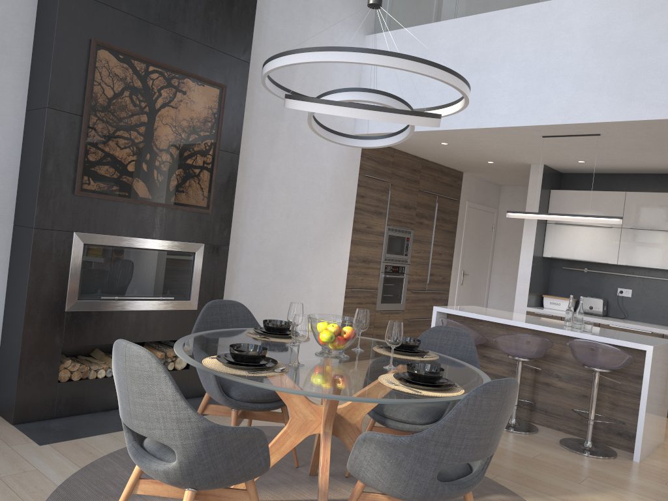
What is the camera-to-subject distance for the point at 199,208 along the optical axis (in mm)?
4365

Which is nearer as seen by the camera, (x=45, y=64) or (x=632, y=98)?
(x=45, y=64)

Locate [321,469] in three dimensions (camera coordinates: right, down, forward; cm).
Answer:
(-5, 97, 256)

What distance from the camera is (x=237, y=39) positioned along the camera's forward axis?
450 cm

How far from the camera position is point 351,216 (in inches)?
246

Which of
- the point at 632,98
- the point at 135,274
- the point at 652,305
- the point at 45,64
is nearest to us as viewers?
the point at 45,64

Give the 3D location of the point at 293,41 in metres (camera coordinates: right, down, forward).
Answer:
(-0.37, -1.94, 5.37)

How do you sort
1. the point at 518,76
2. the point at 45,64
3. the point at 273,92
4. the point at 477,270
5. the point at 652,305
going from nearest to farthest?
the point at 273,92
the point at 45,64
the point at 518,76
the point at 652,305
the point at 477,270

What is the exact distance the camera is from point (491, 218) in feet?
28.6

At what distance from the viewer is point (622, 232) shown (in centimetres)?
629

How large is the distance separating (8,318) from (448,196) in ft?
18.2

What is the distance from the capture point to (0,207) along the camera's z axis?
3.64 metres

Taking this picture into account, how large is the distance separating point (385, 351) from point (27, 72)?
2.85 meters

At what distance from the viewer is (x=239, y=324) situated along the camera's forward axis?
3618 millimetres

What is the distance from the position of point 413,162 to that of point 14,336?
4.81m

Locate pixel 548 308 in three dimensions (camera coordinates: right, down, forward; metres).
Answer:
(2.52, 0.69, 6.79)

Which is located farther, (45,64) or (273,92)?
(45,64)

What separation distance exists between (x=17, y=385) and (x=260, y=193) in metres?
2.52

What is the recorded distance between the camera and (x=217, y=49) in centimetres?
437

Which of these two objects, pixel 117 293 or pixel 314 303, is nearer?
pixel 117 293

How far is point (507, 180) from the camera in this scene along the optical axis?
8.23 m

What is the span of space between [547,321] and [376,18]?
358 cm

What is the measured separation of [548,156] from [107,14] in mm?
4462
